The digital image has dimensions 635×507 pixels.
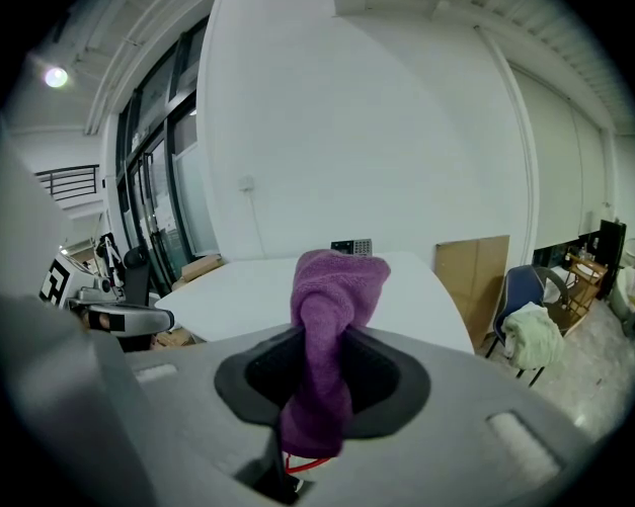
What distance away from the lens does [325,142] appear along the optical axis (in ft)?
2.370

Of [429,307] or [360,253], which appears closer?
[429,307]

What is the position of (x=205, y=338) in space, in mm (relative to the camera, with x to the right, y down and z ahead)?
(-298, 227, 326)

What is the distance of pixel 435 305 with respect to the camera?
0.970ft

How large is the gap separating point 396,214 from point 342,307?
826mm

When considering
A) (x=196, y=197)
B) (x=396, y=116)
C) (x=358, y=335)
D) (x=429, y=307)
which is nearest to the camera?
(x=358, y=335)

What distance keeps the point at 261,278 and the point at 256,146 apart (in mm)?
798

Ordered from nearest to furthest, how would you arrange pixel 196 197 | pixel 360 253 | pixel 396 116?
pixel 360 253 → pixel 396 116 → pixel 196 197

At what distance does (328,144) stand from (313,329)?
0.900 meters

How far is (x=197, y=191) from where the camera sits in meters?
1.358

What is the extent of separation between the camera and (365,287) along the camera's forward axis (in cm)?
10.3

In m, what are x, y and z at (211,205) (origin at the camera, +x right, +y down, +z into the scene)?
(-0.780, -0.346, 0.969)

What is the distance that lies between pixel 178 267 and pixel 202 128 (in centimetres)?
194.1

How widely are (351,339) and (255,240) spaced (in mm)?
1014

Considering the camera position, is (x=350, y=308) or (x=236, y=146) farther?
(x=236, y=146)

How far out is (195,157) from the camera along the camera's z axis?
123.6 cm

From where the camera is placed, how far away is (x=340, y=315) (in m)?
0.099

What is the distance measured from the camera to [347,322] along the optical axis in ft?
0.327

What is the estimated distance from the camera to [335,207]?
0.825 meters

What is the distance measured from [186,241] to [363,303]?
2.195 meters

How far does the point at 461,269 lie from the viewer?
75.5 cm

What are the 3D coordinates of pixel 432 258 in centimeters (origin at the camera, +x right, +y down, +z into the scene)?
(69.6, 3.3, 79.5)

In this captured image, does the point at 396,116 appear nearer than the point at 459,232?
Yes
